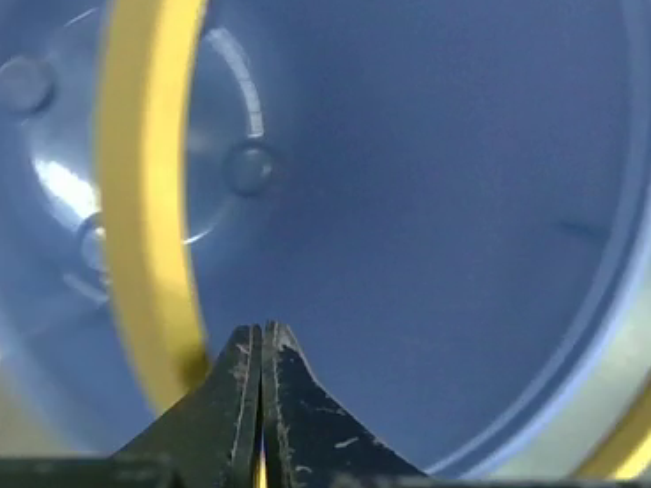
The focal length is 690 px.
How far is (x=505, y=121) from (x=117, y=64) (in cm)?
19.4

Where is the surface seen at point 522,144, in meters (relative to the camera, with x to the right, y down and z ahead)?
(0.080, -0.041, 0.292)

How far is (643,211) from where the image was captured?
0.278 m

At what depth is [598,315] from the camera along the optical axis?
0.280 m

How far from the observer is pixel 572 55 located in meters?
0.276

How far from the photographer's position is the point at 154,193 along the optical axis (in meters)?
0.136

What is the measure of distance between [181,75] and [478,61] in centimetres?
18.0

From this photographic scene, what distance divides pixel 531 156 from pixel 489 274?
0.051m

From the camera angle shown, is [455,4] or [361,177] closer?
[455,4]

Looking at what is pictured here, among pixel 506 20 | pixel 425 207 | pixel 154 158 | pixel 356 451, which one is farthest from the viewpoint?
pixel 425 207

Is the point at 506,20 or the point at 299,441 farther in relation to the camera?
the point at 506,20

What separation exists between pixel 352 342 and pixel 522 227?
3.35 inches

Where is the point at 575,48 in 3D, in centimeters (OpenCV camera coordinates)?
(9.5, -7.5, 27.5)

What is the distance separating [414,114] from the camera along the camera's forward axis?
307mm

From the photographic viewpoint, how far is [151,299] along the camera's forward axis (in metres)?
0.139

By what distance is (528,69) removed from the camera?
0.928ft

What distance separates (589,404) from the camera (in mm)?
598

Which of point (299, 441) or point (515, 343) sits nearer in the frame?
point (299, 441)

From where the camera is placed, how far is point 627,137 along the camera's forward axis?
278 mm

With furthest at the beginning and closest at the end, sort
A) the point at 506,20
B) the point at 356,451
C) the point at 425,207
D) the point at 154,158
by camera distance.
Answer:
the point at 425,207 → the point at 506,20 → the point at 154,158 → the point at 356,451

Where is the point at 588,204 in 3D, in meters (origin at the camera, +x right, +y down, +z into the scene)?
(0.104, -0.016, 0.287)

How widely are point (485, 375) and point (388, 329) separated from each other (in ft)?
0.143

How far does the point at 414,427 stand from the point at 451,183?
4.12 inches
